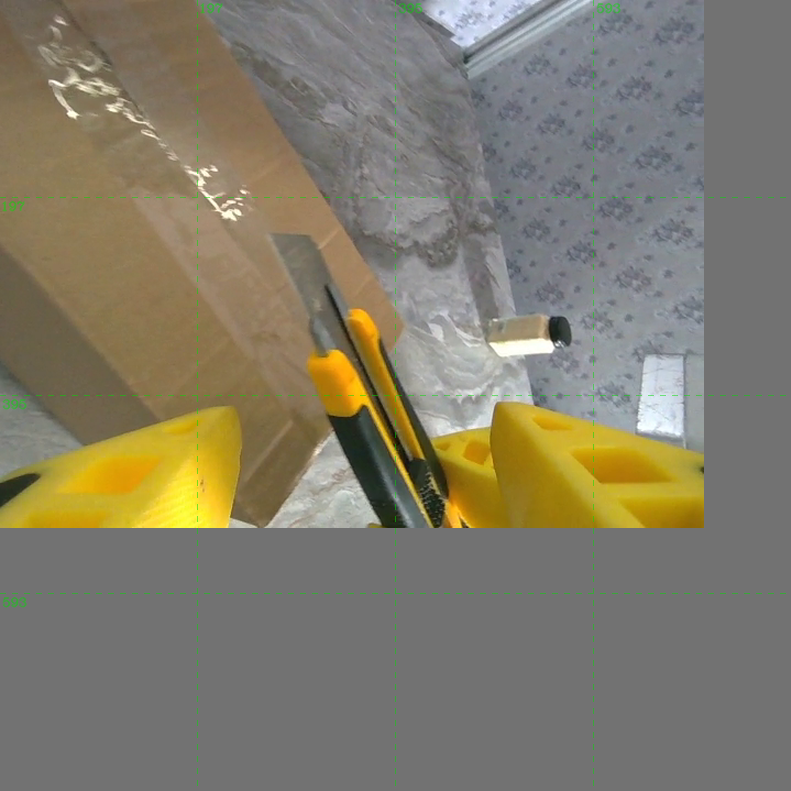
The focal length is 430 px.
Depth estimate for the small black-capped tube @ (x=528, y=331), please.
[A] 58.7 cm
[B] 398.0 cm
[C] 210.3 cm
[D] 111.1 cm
[A] 58.7 cm

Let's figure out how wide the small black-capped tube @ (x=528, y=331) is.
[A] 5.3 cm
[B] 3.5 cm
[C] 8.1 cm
[A] 5.3 cm

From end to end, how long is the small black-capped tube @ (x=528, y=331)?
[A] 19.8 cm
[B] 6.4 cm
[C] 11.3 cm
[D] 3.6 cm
[C] 11.3 cm

